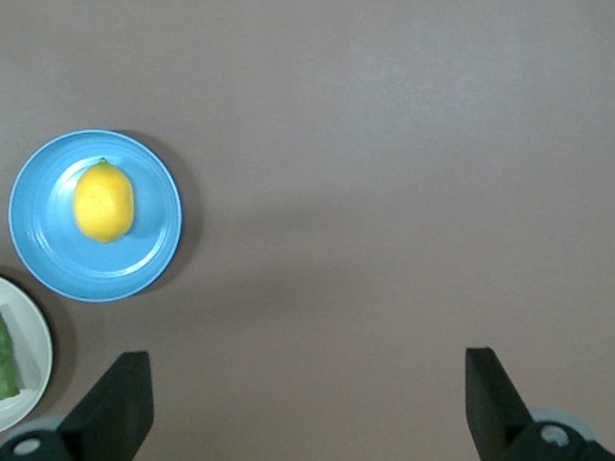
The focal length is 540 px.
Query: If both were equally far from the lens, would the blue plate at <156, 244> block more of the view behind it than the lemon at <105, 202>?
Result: Yes
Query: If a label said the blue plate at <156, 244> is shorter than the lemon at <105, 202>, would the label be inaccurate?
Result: Yes
